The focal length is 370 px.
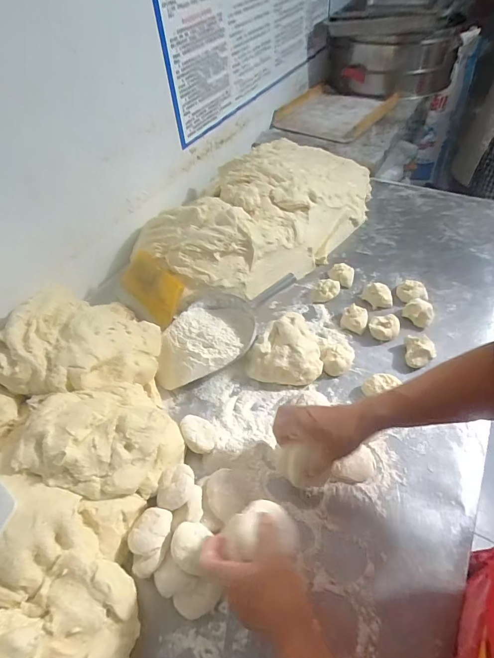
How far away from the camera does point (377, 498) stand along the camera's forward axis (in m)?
0.505

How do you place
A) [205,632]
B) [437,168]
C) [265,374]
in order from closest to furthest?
[205,632]
[265,374]
[437,168]

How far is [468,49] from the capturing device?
1.432 m

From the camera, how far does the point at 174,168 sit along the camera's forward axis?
0.885 metres

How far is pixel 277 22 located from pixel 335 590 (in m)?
1.320

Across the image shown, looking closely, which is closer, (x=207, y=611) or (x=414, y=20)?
(x=207, y=611)

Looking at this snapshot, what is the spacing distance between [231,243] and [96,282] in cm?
31.5

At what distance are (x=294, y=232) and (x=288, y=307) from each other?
0.533 feet

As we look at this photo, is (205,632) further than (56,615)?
Yes

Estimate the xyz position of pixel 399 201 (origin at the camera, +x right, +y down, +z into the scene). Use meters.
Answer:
(0.402, -0.336, 0.981)

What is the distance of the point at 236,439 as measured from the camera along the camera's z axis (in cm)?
56.7

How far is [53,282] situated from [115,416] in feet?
1.153

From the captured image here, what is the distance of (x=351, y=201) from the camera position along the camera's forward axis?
0.897 meters

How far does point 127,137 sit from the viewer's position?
72.6cm

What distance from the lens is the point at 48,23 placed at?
530 millimetres

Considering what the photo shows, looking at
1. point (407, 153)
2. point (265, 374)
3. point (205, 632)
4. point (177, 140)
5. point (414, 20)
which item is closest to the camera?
point (205, 632)

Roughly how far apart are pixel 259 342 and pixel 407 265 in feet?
1.321

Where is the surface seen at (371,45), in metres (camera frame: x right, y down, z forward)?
(0.422, -0.960, 1.255)

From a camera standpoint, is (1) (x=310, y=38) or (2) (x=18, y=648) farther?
(1) (x=310, y=38)

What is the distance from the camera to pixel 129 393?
0.551 meters

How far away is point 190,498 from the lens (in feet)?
1.565

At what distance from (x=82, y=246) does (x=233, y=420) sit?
468 millimetres

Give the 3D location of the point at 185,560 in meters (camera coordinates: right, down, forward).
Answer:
(-0.071, 0.266, 0.428)
